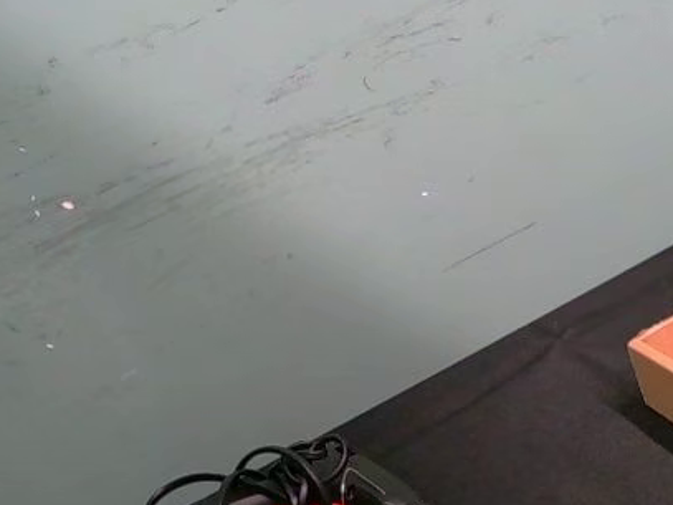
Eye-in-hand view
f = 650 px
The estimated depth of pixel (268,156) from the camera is 657 millimeters.
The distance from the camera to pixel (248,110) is 644 millimeters.
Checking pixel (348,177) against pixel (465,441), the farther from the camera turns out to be pixel (348,177).
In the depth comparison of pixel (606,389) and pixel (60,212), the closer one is pixel (606,389).
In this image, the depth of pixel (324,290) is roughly 701 millimeters.
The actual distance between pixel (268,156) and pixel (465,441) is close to 384 millimeters.
